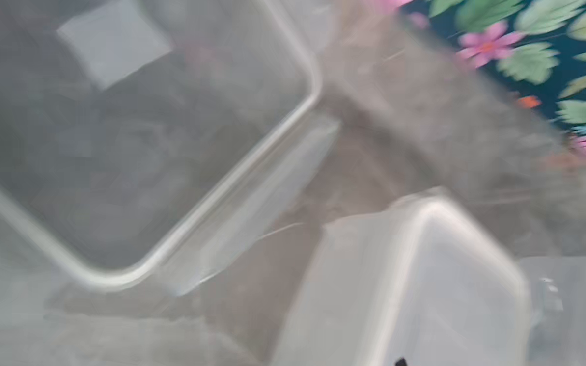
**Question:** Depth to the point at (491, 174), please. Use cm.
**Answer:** 32.1 cm

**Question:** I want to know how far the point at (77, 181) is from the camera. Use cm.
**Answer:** 15.7 cm

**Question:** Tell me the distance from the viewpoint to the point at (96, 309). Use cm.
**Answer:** 15.2 cm

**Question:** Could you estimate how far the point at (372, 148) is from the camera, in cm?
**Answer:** 24.4 cm

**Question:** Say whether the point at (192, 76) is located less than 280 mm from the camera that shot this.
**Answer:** Yes

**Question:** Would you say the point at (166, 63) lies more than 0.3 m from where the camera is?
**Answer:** No

